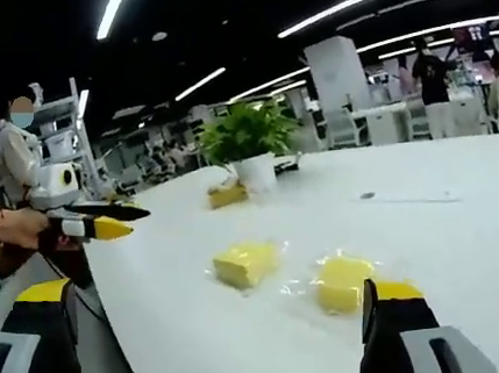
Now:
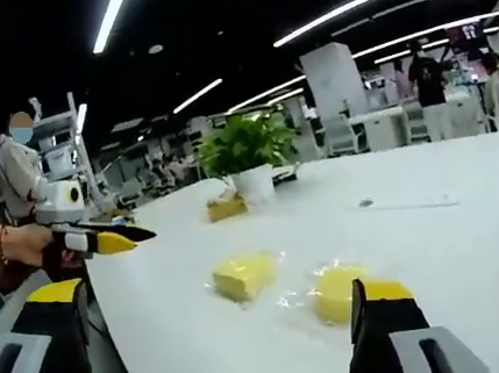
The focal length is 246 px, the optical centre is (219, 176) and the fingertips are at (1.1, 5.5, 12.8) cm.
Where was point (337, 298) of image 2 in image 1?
[340, 287]
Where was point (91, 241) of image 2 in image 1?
[88, 227]
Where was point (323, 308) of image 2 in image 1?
[326, 297]
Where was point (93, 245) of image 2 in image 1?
[90, 231]
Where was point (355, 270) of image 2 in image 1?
[360, 262]
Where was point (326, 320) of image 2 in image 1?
[328, 309]
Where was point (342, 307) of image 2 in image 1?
[345, 296]
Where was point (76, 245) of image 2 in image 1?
[72, 231]
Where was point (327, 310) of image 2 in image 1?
[330, 300]
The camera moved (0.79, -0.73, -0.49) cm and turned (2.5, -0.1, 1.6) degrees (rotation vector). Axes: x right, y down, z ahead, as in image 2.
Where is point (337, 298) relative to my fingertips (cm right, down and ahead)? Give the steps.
Match in image 1: (340, 287)
Lens distortion: too large to triangulate
Estimated depth: about 23.8 cm
Right of the camera: about 13.9 cm
Down from the camera: about 14.3 cm
From the fingertips = (right, down, depth) - fingertips = (13.9, 14.3, 23.8) - (1.1, 5.5, 12.8) = (12.8, 8.8, 11.0) cm
Between the fingers? no
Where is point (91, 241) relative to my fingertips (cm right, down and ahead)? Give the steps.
Match in image 1: (88, 227)
Lens distortion: too large to triangulate
Estimated depth: about 28.7 cm
Right of the camera: about -17.0 cm
Down from the camera: about 8.6 cm
From the fingertips = (right, down, depth) - fingertips = (-17.0, 8.6, 28.7) - (1.1, 5.5, 12.8) = (-18.1, 3.1, 15.9) cm
Between the fingers? no
